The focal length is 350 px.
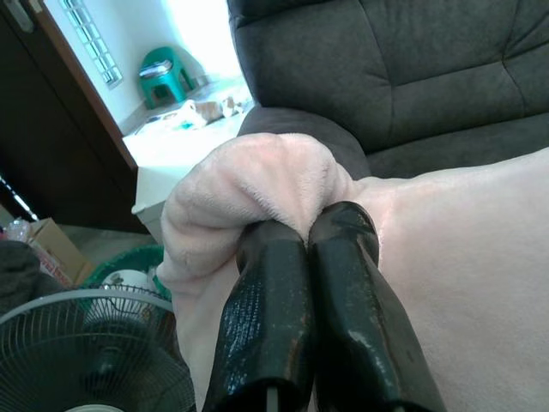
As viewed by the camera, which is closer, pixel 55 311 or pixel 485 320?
pixel 485 320

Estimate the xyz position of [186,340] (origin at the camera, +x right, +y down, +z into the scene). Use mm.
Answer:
(-33, 51, 130)

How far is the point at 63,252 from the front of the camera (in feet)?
3.282

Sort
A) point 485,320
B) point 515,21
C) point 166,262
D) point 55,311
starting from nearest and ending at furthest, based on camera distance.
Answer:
point 485,320
point 166,262
point 55,311
point 515,21

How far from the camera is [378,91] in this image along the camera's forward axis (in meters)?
0.736

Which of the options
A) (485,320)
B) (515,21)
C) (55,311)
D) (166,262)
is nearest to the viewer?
(485,320)

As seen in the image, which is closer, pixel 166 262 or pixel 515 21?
pixel 166 262

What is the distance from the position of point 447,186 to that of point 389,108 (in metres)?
0.687

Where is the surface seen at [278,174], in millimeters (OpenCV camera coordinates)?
(1, -8, 95)

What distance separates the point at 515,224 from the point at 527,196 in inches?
0.41

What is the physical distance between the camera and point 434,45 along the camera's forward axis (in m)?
0.700

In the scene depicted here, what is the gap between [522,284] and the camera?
91 mm

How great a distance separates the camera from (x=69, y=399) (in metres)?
0.473

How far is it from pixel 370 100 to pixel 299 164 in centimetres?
70.4

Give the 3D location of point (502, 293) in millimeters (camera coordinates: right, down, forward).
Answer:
(61, 24, 93)

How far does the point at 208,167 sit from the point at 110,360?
0.552 m

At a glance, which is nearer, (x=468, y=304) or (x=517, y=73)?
(x=468, y=304)

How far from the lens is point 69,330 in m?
0.499

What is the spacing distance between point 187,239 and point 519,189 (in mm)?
103

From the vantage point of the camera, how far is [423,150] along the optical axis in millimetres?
736

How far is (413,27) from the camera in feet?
2.279

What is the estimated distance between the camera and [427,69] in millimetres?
718

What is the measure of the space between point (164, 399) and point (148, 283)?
207mm
